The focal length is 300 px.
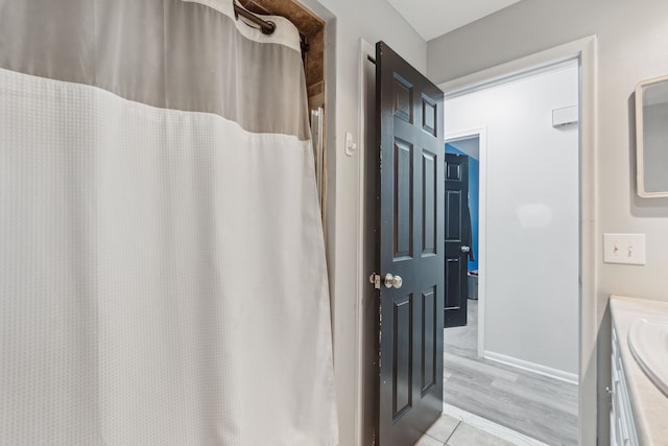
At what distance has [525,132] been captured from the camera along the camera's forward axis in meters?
2.59

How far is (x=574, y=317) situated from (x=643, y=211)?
4.68 ft

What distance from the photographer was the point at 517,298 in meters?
2.63

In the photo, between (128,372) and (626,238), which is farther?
(626,238)

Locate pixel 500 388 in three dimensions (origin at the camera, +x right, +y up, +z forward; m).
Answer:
(1.25, -1.24, 2.26)

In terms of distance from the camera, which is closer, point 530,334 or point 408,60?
point 408,60

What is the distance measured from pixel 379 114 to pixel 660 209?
1.26 metres

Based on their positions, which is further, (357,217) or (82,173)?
(357,217)

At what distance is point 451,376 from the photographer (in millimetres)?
2443

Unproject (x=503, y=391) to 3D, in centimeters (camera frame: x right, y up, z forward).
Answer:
(125, -124, 222)

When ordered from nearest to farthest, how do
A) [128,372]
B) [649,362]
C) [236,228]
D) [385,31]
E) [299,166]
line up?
[649,362] → [128,372] → [236,228] → [299,166] → [385,31]

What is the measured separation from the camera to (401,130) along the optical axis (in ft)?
4.93

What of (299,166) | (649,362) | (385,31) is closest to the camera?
(649,362)

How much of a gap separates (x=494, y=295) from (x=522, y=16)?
2.16 metres

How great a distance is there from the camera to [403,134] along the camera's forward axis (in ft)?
4.98

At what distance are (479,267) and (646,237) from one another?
1616mm

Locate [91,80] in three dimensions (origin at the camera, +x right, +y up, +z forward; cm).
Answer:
(-64, 37, 79)

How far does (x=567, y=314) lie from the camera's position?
239 cm

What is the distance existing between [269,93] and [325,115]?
0.26 m

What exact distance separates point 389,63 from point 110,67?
43.8 inches

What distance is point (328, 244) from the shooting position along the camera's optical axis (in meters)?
1.35

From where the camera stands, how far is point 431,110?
1793 millimetres

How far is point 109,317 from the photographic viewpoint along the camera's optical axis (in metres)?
0.79
